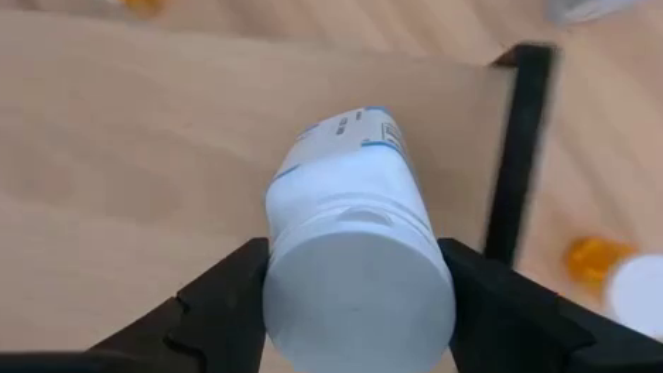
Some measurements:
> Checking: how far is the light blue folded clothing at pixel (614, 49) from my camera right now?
can't see any light blue folded clothing
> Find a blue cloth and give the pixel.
not in this picture
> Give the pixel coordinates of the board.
(77, 132)
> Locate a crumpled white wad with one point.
not in frame
